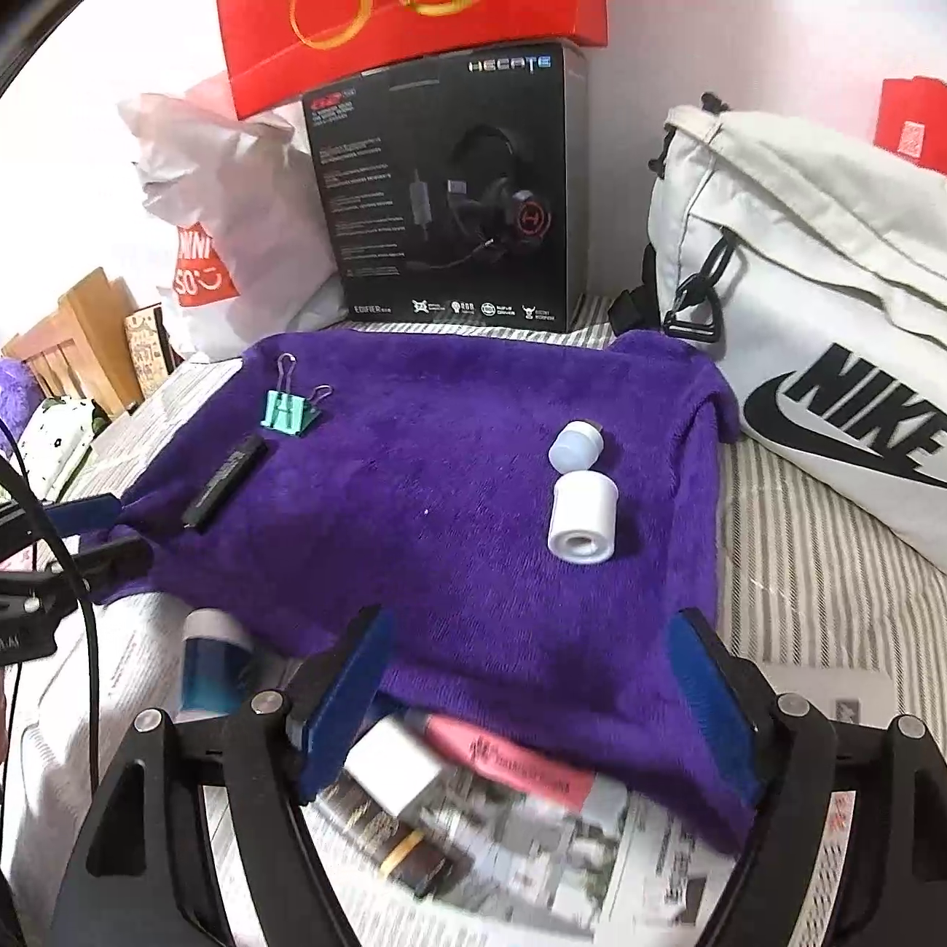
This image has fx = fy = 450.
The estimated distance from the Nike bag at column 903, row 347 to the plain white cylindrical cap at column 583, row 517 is 17.8 centimeters.
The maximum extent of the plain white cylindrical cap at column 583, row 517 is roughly 4.2 centimeters.
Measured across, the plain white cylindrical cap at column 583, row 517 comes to 2.7 centimeters.
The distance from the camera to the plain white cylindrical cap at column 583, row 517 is 18.5 centimeters.
